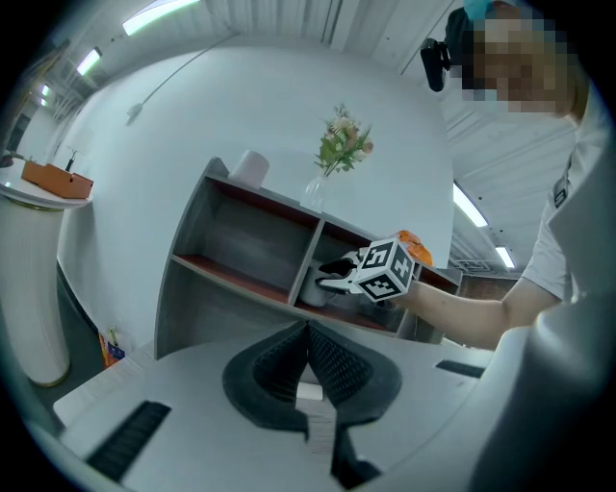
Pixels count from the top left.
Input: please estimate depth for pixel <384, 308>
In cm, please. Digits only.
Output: 42.2
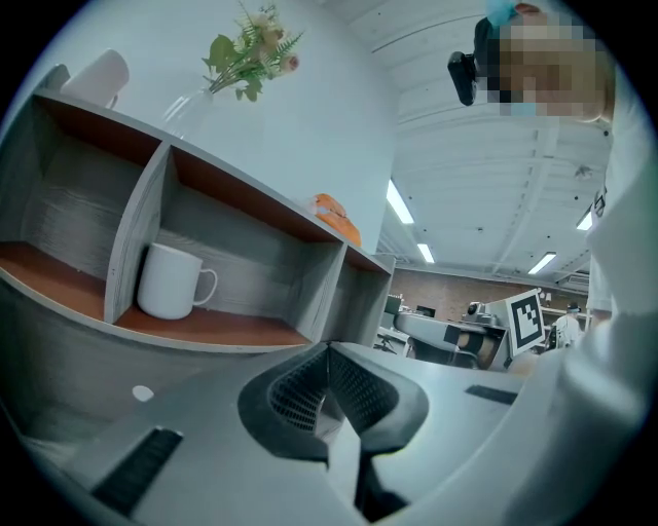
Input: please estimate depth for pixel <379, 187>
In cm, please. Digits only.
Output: 66.1
